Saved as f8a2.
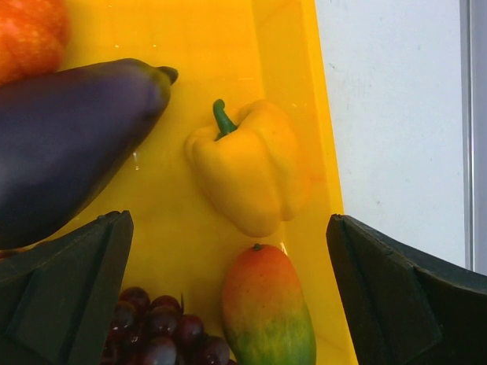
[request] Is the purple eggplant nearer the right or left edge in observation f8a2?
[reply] Left.
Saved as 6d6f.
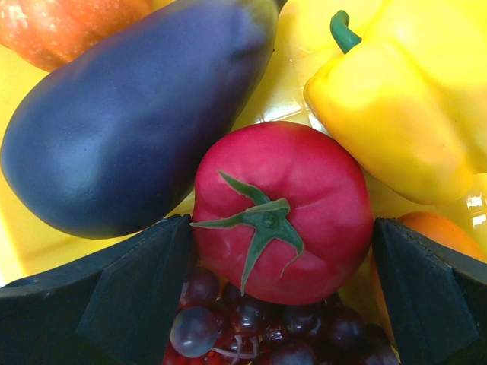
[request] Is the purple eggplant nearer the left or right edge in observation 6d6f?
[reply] Left.
